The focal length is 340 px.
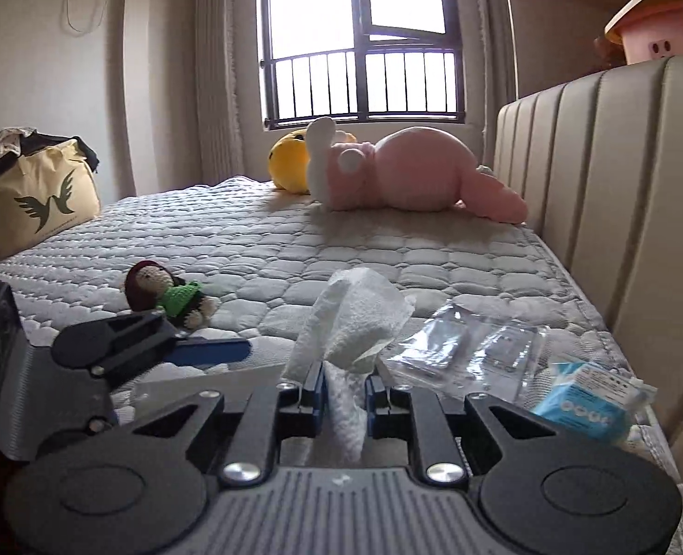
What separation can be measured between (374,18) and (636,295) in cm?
215.6

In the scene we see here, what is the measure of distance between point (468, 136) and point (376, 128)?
59.0 cm

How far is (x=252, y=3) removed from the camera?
185.3 cm

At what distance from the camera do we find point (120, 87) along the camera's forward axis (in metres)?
1.51

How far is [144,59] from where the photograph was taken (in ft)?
5.25

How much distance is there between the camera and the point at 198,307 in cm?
38.6

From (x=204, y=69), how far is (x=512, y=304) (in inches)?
100.12

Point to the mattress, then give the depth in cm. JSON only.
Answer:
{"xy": [296, 237], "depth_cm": 67.3}

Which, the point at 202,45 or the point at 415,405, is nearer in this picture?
the point at 415,405

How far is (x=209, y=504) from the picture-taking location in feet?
0.15

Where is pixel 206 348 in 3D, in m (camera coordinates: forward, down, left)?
(0.214, 0.046, 0.090)

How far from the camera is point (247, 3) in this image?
1.85m

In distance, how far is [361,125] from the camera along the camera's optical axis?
2080 millimetres

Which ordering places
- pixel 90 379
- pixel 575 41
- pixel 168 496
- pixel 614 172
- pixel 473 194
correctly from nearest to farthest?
pixel 168 496 → pixel 90 379 → pixel 614 172 → pixel 473 194 → pixel 575 41

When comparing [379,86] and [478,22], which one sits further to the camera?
[379,86]

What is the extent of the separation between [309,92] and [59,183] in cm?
170.8

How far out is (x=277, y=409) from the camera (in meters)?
0.08

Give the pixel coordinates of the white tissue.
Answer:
(354,320)

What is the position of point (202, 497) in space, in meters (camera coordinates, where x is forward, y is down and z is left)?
(0.045, 0.036, 0.023)
